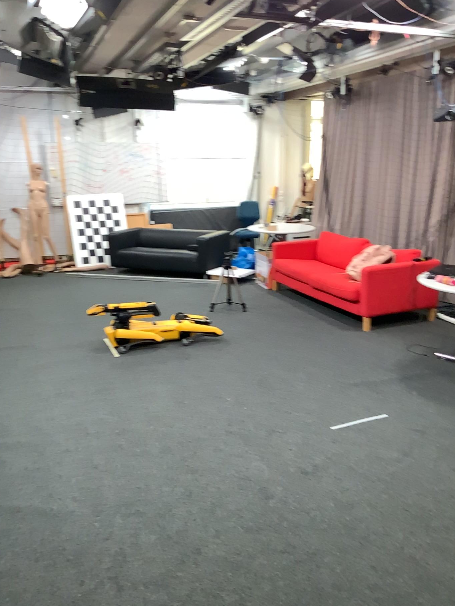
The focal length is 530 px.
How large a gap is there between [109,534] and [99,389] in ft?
5.42

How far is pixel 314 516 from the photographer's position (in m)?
2.52

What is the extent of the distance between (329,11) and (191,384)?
10.0 feet

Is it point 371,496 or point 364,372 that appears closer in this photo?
point 371,496

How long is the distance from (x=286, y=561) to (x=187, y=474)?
0.80m

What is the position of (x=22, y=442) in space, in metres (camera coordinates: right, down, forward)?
(-1.24, 0.84, 3.22)

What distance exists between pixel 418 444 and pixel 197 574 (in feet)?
5.31

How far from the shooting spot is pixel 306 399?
12.4 ft

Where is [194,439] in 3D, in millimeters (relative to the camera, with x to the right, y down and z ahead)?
(-201, 833, 3239)

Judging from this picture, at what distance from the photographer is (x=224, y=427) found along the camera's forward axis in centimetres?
339

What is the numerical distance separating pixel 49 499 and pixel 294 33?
14.1 ft

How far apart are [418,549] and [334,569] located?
406 millimetres

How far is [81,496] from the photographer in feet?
8.80

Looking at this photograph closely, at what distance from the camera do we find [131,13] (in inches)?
173

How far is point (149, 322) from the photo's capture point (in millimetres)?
4952

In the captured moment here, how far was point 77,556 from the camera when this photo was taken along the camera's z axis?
2.28 meters

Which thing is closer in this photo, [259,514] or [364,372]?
[259,514]

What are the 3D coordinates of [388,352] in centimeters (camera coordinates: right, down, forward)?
(142, 44, 469)

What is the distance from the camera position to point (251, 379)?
13.6 feet

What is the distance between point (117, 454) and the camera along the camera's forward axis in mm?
3069
